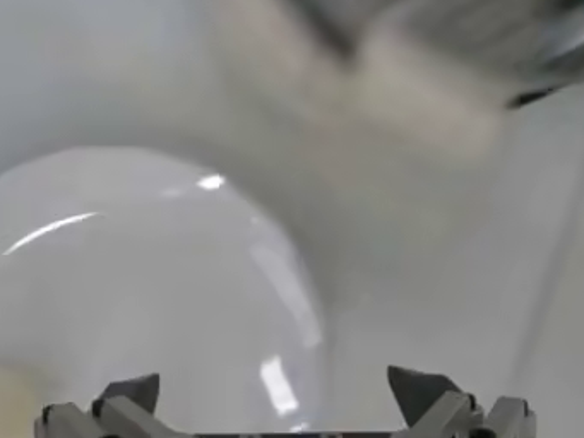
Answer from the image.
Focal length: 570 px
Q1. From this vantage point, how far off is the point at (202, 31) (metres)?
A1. It's about 0.444 m away.

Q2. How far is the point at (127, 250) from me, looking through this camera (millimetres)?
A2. 412 mm or so.

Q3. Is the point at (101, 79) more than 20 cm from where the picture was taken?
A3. yes

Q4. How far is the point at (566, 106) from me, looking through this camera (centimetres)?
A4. Roughly 56.5 cm from the viewpoint.

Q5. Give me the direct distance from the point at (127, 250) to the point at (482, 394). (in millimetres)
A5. It comes to 347 mm.

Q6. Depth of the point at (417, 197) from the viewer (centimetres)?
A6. Approximately 50.7 cm.

